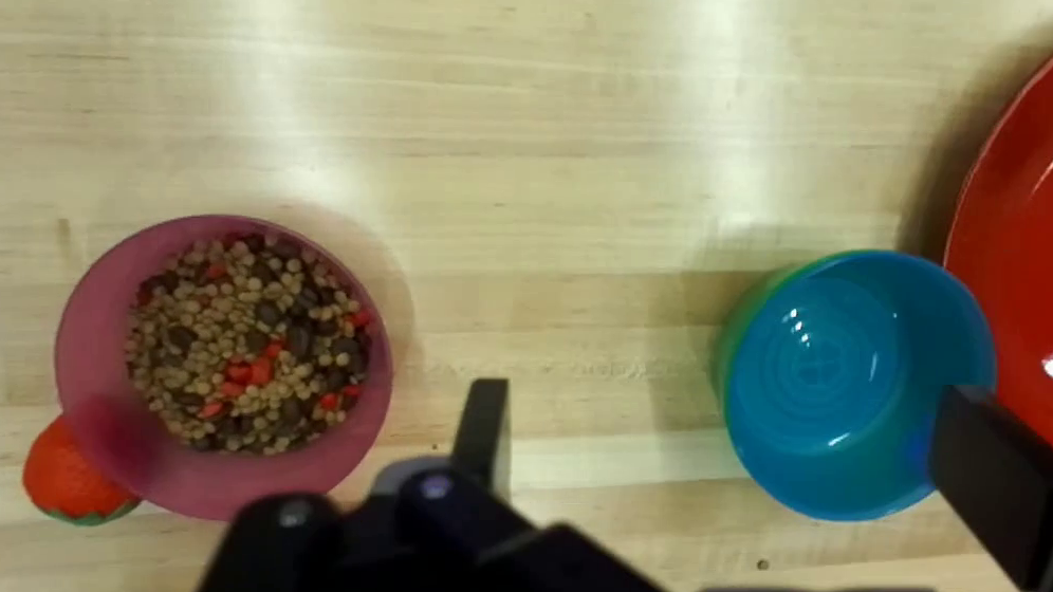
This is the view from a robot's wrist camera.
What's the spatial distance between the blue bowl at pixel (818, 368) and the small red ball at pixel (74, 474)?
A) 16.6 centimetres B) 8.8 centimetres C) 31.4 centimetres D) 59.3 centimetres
C
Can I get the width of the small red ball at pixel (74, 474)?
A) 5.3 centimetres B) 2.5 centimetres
B
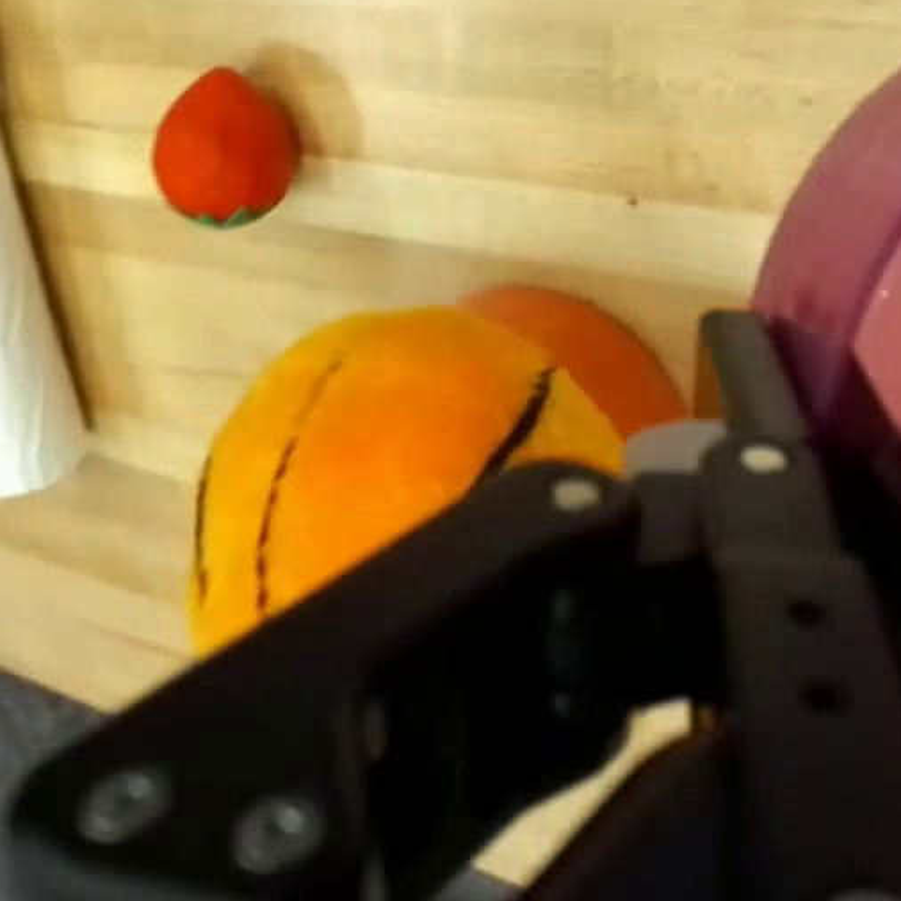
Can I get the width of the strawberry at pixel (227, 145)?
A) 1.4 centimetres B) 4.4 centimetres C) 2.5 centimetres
B
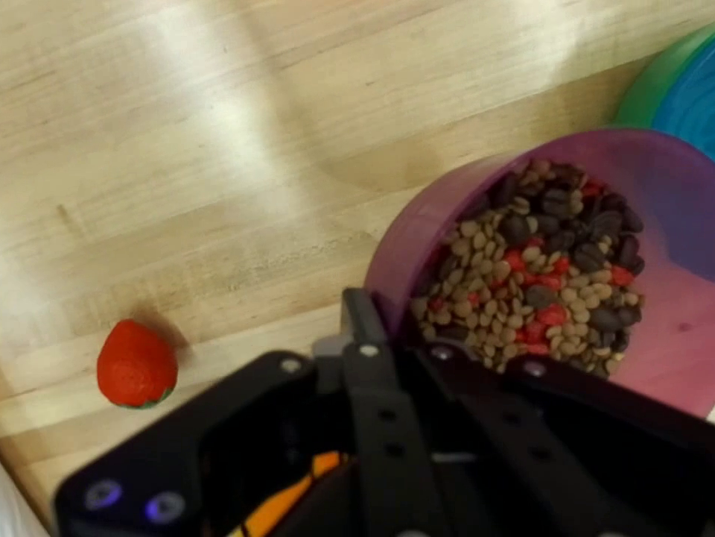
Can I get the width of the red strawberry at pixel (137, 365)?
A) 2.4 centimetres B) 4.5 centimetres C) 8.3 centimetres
B
